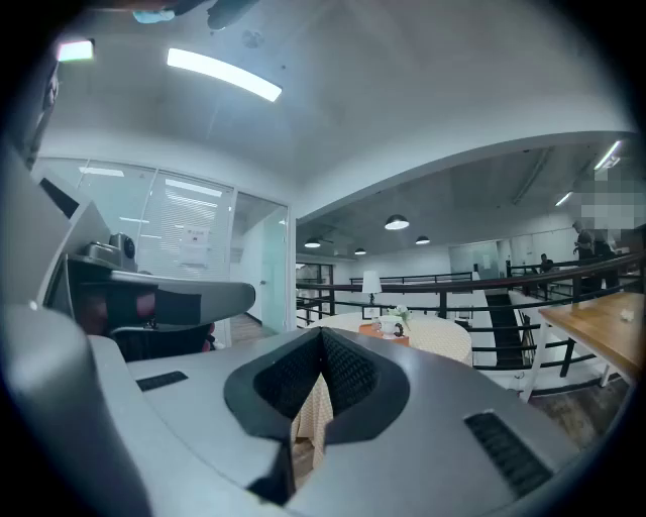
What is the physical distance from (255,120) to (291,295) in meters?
2.66

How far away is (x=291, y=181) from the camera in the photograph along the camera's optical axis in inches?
98.46

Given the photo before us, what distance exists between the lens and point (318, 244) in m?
4.70

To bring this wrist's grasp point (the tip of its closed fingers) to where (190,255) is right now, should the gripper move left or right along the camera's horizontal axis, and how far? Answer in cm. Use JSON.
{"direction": "left", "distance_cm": 150.7}

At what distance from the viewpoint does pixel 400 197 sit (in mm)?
3574

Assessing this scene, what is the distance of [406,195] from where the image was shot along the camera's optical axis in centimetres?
347.8

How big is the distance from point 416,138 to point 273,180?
81.75 inches

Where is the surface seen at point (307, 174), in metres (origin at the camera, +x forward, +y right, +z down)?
(2.517, -0.298, -1.426)

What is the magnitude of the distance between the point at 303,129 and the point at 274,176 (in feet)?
2.84

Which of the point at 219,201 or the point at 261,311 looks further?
the point at 261,311

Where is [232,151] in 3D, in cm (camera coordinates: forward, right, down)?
(181.6, -136.4, -152.8)

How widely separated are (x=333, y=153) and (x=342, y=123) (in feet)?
1.83

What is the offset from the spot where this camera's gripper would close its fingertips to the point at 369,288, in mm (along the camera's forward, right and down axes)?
(1011, 357, 207)

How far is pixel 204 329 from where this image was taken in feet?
0.31

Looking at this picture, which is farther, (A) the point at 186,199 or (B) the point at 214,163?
(B) the point at 214,163

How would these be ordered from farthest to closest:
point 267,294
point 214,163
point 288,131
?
point 267,294, point 288,131, point 214,163

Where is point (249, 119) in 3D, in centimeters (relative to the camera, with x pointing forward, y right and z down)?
(160.1, -105.0, -190.5)

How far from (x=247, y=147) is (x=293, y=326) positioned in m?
2.92

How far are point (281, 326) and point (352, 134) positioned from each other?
3.13 m

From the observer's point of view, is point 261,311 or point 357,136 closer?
point 357,136

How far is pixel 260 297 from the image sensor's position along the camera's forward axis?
9.437ft

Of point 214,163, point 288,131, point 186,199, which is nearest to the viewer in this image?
point 186,199

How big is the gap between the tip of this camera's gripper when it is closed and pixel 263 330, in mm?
3193

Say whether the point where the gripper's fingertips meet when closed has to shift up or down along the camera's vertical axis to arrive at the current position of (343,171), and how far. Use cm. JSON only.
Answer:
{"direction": "up", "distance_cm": 119.4}

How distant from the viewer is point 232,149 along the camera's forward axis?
181.4 cm

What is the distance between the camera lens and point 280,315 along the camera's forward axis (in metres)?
2.33

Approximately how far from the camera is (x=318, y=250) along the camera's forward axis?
5348 millimetres
